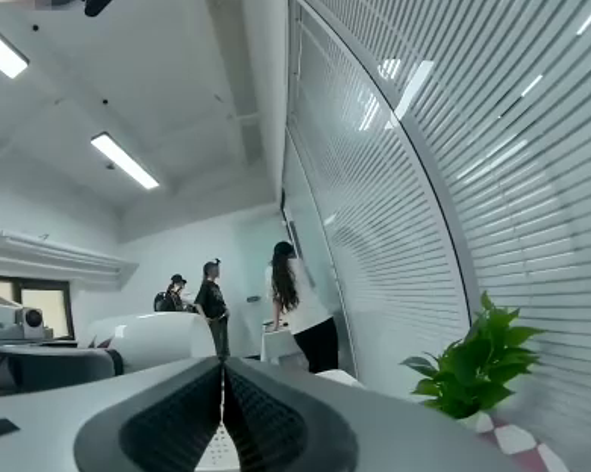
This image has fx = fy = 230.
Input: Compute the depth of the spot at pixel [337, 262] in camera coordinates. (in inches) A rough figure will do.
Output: 61
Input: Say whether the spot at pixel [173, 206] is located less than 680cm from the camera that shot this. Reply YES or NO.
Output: YES
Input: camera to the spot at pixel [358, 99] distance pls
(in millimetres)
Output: 792
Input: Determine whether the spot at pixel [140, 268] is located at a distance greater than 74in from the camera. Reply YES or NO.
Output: YES
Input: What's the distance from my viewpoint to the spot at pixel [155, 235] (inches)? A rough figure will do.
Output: 139
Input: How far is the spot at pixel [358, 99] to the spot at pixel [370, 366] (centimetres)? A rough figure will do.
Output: 133
